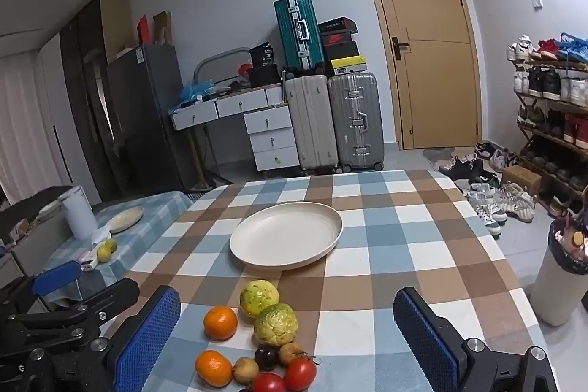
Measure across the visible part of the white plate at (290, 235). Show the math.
Physical size ≈ 19.8 cm
Edge pixels: (229, 245), (342, 227)
Apparent size = √((342 - 229)² + (245 - 227)²) = 114 px
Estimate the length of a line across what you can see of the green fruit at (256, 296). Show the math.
Physical size ≈ 4.7 cm
Edge pixels: (241, 306), (274, 286)
Apparent size = √((274 - 241)² + (306 - 286)²) = 39 px
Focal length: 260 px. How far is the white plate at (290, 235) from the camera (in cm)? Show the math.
Distance = focal length × physical size / apparent size = 260 × 19.8 / 114 = 45.2 cm
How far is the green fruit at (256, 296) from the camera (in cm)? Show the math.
Distance = focal length × physical size / apparent size = 260 × 4.7 / 39 = 31.3 cm
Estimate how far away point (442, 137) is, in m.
2.205
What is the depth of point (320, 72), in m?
1.717
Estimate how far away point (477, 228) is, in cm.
37.2
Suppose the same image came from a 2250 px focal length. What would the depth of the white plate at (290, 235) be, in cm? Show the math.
Distance = focal length × physical size / apparent size = 2250 × 19.8 / 114 = 390.8 cm
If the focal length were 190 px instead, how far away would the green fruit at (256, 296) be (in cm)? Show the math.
Distance = focal length × physical size / apparent size = 190 × 4.7 / 39 = 22.9 cm
